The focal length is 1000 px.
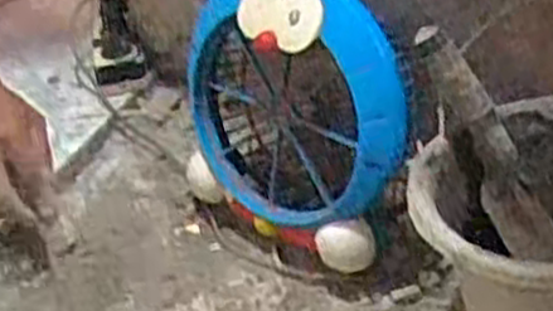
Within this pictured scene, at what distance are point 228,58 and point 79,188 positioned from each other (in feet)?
0.707

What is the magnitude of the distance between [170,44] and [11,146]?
225 millimetres

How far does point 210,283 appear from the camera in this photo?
35.71 inches

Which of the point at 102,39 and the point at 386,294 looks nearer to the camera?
the point at 386,294

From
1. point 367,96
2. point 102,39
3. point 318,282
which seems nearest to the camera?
point 367,96

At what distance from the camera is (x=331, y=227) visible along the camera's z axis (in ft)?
2.851

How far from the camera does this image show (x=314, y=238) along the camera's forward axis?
881 millimetres

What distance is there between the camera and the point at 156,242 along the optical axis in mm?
956

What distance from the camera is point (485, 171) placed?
0.821 meters

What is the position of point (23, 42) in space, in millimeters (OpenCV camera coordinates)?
(-276, -124, 1095)

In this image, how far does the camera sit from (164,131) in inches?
41.92

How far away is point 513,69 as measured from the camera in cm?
85.9

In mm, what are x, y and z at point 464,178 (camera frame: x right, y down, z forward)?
(153, 18, 815)

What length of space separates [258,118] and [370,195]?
0.153 meters

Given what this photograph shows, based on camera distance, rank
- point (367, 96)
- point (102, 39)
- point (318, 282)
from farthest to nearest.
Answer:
point (102, 39)
point (318, 282)
point (367, 96)

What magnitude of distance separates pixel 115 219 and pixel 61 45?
0.243m

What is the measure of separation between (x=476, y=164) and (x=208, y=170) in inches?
10.59

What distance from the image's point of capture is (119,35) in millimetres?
1098

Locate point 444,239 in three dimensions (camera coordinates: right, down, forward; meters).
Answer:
(0.118, 0.059, 0.704)

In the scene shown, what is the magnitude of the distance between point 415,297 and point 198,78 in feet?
0.911

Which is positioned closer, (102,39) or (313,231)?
(313,231)

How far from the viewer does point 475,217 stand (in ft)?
2.712
